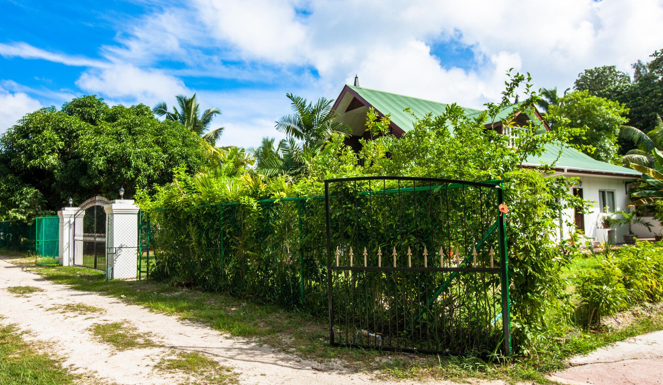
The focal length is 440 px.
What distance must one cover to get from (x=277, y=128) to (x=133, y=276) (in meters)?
6.30

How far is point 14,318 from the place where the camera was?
23.3ft

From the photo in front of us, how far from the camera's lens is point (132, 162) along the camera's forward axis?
57.0ft

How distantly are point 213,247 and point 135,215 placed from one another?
3948 mm

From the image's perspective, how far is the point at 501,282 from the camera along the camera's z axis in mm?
4709

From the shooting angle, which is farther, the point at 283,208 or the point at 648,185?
the point at 648,185

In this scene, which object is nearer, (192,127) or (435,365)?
(435,365)

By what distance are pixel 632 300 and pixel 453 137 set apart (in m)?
3.84

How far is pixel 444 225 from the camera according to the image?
5.09m

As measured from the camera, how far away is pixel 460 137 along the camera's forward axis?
574 cm

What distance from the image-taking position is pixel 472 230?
4.95 metres

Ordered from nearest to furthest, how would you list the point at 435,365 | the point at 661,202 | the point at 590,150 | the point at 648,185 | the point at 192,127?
the point at 435,365, the point at 590,150, the point at 661,202, the point at 648,185, the point at 192,127

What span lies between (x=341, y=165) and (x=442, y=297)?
2.77m

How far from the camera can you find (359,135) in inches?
719

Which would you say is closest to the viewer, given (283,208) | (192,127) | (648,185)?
(283,208)

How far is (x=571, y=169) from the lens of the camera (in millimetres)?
16304

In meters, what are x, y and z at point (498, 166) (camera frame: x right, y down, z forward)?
(1.90, -0.30, 5.10)

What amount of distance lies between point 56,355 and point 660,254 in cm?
923

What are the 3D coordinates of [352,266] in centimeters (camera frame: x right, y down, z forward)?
(25, 88, 524)

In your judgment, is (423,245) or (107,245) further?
(107,245)

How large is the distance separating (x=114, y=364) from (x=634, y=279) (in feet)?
23.9

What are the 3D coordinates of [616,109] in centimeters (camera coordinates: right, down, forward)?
(1796, -520, 2852)

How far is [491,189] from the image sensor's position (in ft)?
16.0
